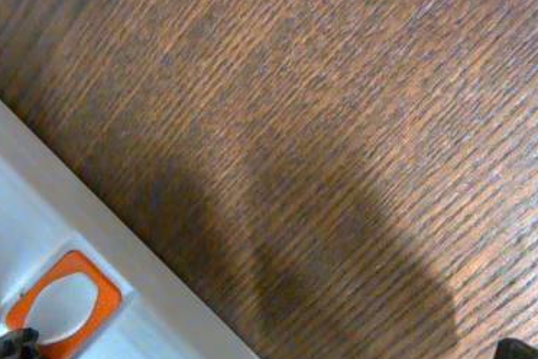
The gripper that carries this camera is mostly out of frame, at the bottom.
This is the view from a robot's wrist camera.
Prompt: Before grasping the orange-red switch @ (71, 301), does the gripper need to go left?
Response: yep

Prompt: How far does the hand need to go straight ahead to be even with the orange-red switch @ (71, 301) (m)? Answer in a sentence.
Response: The approach-axis offset between the TCP and the orange-red switch @ (71, 301) is 0.007 m.

